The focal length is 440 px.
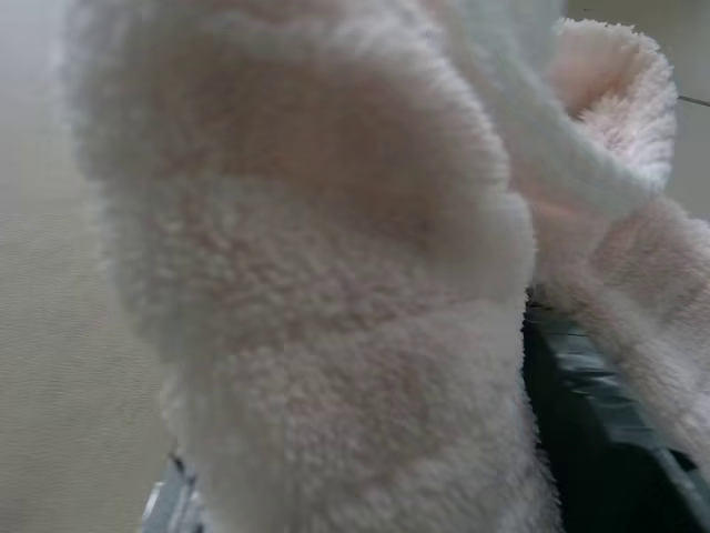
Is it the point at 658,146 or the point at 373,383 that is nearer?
the point at 373,383

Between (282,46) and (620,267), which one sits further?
(620,267)

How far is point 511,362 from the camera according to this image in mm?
63

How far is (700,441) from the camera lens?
68 millimetres

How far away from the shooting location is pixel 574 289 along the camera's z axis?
85 mm

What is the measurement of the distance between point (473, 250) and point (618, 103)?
0.194 ft

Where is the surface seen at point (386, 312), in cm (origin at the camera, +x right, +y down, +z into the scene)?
(0.5, 0.6, 5.4)

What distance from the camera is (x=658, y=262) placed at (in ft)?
0.271

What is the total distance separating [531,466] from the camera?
0.063 meters

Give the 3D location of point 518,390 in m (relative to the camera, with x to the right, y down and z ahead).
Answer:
(0.026, 0.019, 0.066)

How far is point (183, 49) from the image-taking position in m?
0.057

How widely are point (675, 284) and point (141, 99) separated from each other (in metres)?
0.096

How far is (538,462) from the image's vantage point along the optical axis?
6.5 centimetres

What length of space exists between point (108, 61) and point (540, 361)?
76mm

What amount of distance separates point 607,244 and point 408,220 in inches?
2.00

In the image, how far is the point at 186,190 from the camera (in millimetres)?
60

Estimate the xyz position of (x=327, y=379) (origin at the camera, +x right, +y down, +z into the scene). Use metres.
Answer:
(-0.003, 0.014, 0.054)

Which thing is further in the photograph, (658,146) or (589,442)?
(658,146)

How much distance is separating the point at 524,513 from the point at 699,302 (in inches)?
2.08

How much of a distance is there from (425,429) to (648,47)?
0.282 ft

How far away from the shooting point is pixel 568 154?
7.0 cm
